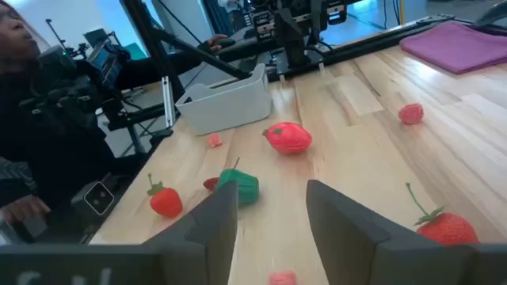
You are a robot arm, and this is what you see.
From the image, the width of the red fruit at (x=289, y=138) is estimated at 56 mm.
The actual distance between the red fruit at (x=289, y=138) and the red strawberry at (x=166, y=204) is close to 195 mm.
